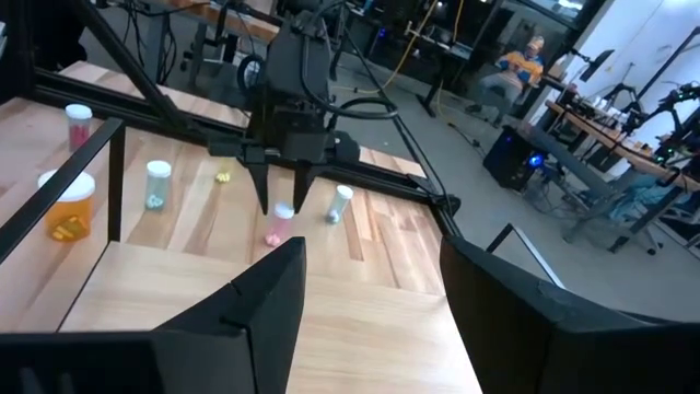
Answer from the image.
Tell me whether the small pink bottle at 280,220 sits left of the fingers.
yep
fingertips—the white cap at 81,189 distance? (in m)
0.375 m
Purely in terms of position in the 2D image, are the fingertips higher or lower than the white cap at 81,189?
lower
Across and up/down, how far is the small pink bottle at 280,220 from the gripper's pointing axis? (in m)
left by 0.101 m, then down by 0.147 m
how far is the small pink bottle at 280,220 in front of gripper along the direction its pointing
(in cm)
34.3 cm
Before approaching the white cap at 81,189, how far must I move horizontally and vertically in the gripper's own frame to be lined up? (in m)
left by 0.280 m, then down by 0.066 m
